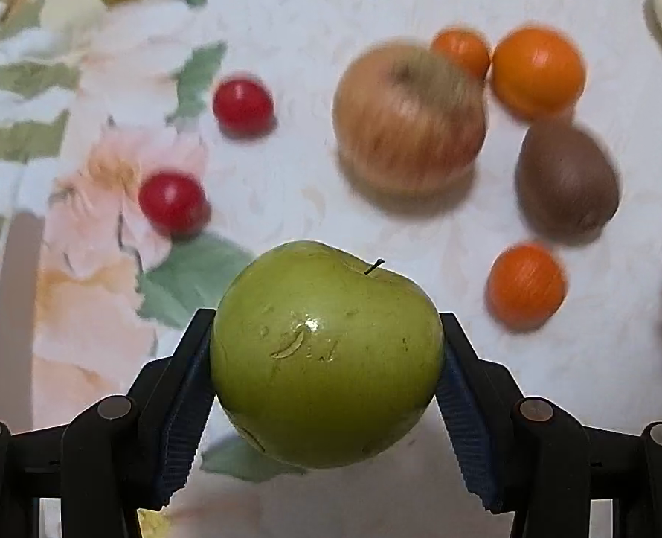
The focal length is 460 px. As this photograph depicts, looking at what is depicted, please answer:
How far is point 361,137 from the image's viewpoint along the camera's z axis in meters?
0.182

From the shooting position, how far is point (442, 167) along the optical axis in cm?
18.2

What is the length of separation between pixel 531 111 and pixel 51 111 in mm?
557

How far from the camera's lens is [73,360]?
18.9 cm

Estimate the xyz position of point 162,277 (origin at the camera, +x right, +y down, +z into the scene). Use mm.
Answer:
(-79, 5, 207)

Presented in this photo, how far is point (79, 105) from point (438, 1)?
259mm

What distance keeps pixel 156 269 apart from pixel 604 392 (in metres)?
0.219

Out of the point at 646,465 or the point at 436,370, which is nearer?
the point at 646,465

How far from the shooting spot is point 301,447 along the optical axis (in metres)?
0.090

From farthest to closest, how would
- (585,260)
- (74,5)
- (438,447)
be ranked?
1. (74,5)
2. (585,260)
3. (438,447)

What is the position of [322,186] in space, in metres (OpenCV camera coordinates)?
(-0.004, -0.041, 0.225)

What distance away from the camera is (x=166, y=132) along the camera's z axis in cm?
23.9

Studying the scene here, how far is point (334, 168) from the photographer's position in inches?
9.00

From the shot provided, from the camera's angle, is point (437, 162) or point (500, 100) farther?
point (500, 100)

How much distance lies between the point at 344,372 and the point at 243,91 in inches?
6.98

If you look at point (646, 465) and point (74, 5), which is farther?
point (74, 5)

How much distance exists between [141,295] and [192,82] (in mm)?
136

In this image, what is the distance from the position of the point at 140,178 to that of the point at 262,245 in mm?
80

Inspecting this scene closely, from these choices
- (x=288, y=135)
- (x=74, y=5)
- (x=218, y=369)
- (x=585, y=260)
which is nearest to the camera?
(x=218, y=369)

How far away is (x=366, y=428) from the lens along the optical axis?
8.9 cm

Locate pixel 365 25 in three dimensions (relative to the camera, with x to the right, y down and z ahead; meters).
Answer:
(0.023, -0.159, 0.271)

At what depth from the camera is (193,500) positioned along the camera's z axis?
6.67 inches

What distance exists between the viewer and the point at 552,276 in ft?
0.575
